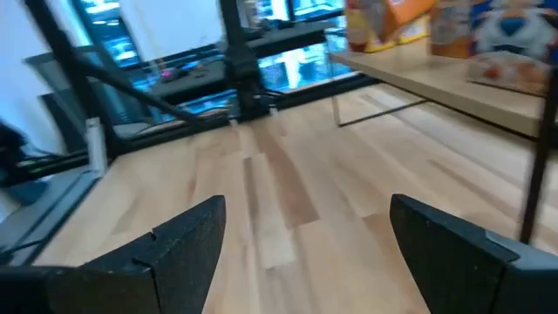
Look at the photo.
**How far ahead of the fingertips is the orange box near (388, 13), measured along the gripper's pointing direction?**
The along-axis distance from the fingertips to the orange box near (388, 13) works out to 0.213 meters.

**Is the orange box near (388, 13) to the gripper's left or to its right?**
Compared with the jaws, the orange box near (388, 13) is off to the right.

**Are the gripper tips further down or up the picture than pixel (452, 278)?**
The gripper tips are further up in the picture.

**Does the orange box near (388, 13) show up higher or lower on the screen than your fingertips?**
The orange box near (388, 13) is higher in the image.

